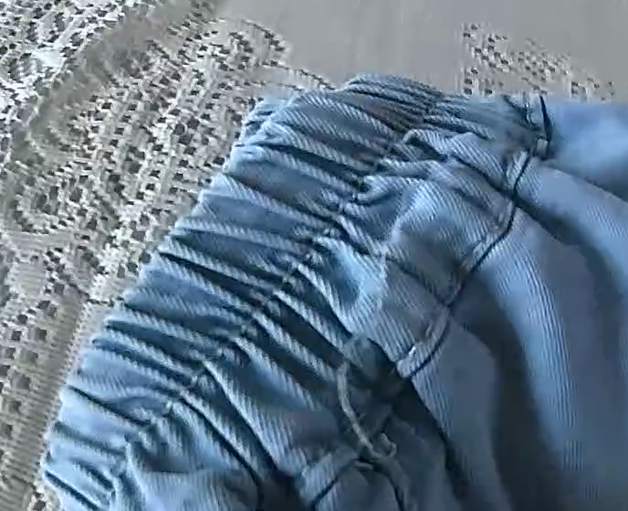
In three-dimensional space, how far apart are pixel column 480, row 122 and pixel column 372, row 324 in inches?
2.3 inches
What distance is pixel column 480, row 122 from the camera at in inches?
4.7 inches
what is distance of pixel column 600, row 391 to the camera
I need it in inches.
3.6 inches
Give me the range from the camera to pixel column 41, row 139. I need it in inches.
6.0 inches
Depth-wise, pixel column 422, row 135 or pixel column 576, row 427: which comes first?
pixel column 576, row 427
Report the depth value at pixel column 208, row 41. I need it in inches.
6.9 inches
What distance separates pixel column 372, row 324 from the camera in inches?
3.5 inches
I'd like to know the distance between pixel column 600, row 391 and pixel column 41, row 139. I need it in inches.
6.1 inches
